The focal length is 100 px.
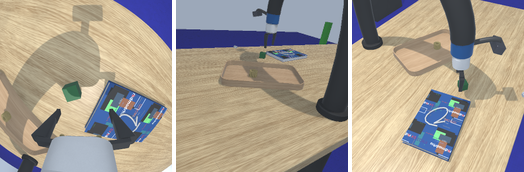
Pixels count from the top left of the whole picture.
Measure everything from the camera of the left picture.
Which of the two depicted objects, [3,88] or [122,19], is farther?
[3,88]

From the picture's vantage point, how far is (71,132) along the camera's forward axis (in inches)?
9.54

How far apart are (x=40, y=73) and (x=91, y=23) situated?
150 mm

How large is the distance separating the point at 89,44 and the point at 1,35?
246 millimetres

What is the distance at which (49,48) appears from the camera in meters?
0.18

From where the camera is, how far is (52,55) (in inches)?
7.13

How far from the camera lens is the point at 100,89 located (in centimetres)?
20.1

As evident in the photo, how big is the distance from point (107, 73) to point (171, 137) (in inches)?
17.90

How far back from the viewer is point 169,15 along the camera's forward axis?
1.893ft

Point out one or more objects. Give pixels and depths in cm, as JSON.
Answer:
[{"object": "book", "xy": [127, 106], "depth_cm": 19.5}, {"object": "tray", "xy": [18, 120], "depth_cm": 23.7}, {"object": "gear", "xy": [6, 116], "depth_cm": 21.6}, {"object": "cube", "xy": [72, 91], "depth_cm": 17.4}]

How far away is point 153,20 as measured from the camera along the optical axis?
0.64 metres

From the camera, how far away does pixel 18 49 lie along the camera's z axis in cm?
17.6

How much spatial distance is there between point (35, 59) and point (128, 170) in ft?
2.19

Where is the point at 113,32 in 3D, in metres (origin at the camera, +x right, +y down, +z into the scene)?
(0.054, -0.106, 0.164)

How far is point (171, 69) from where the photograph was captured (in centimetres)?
17.9

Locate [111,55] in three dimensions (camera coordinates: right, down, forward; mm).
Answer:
(50, -60, 179)

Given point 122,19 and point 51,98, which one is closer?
point 122,19

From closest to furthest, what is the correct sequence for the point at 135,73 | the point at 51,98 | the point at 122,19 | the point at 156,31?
the point at 122,19, the point at 135,73, the point at 51,98, the point at 156,31
